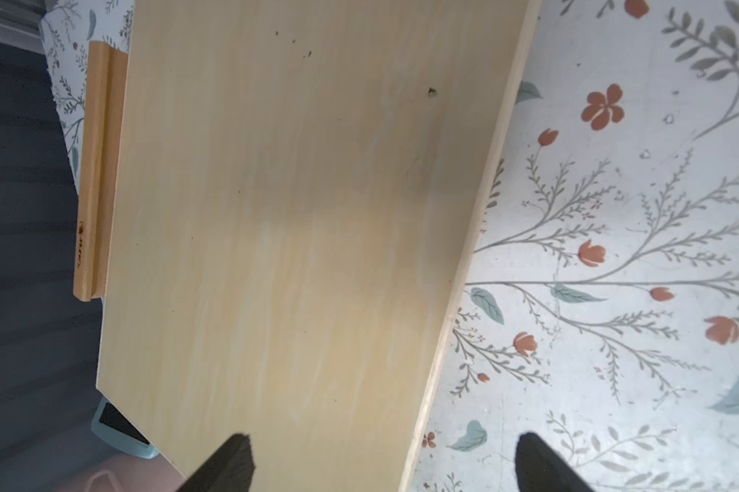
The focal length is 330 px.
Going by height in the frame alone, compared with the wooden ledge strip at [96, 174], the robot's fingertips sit lower.
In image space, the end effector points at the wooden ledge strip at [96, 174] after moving up.
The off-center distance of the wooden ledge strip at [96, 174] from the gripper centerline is 23 cm to the left.
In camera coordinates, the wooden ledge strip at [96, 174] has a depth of 26 cm.
